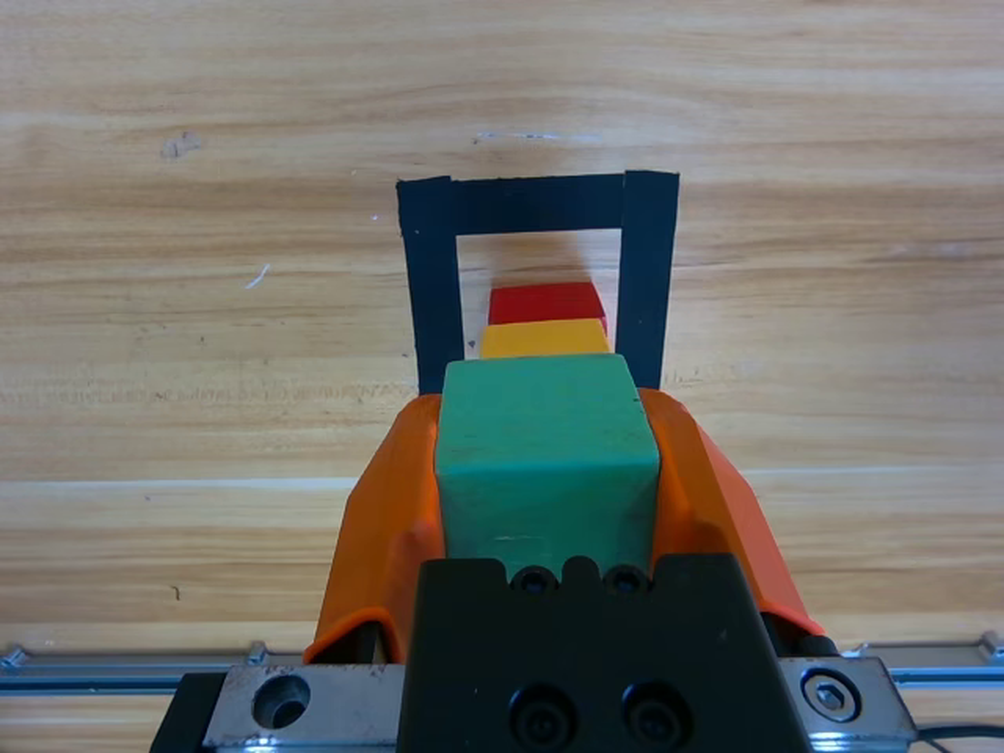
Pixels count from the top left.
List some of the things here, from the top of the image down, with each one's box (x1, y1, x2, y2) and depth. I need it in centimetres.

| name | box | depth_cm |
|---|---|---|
| red block | [488, 282, 607, 333] | 22.3 |
| yellow block | [482, 318, 610, 359] | 19.2 |

